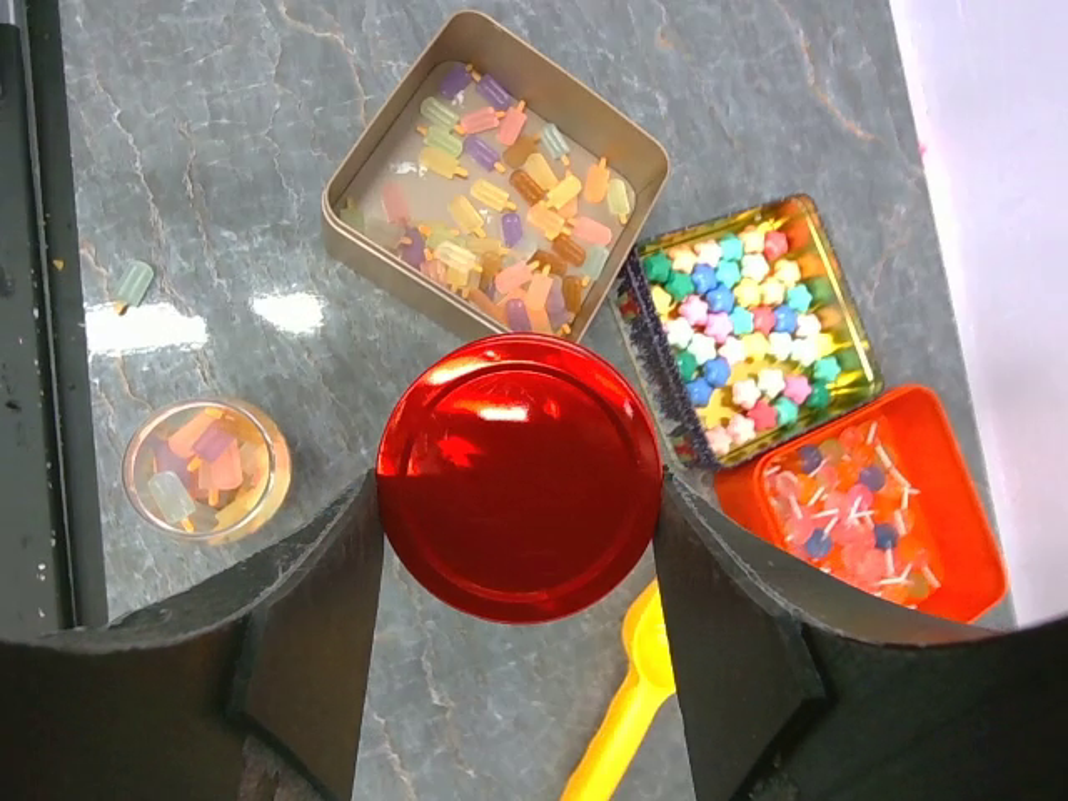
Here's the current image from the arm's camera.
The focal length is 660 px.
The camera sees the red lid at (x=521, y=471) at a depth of 0.145 meters.
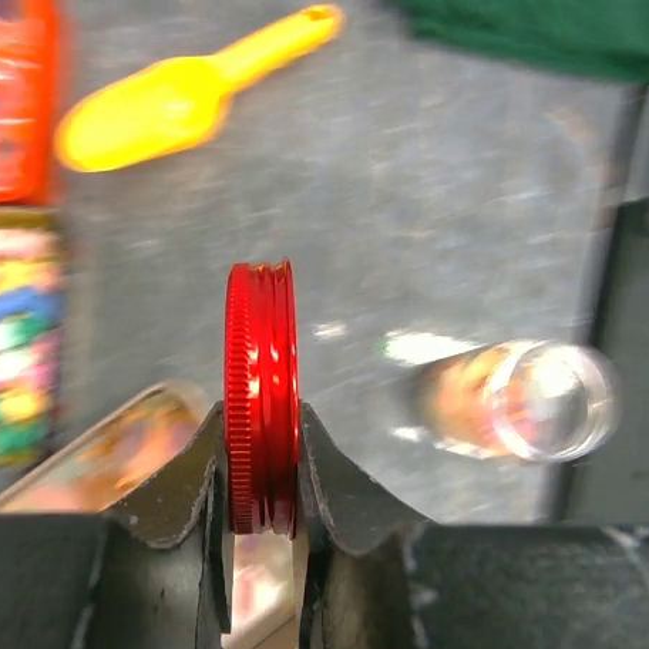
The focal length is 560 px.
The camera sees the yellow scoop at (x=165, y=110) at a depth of 0.381 meters.
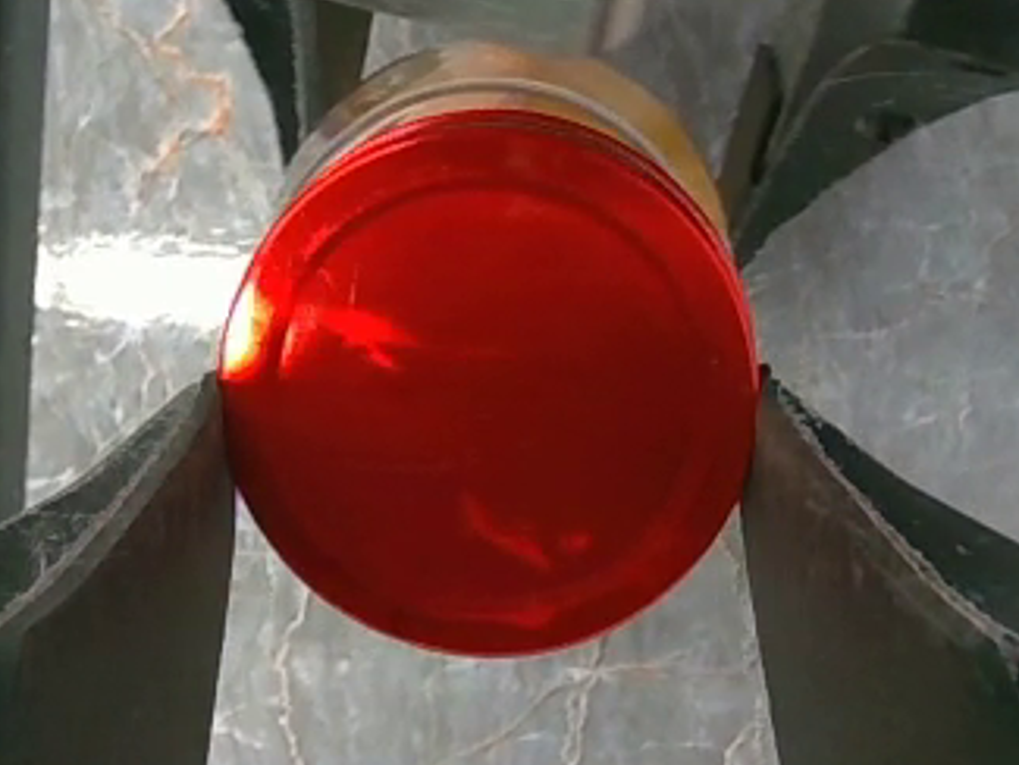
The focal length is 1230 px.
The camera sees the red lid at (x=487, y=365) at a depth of 0.139 meters.
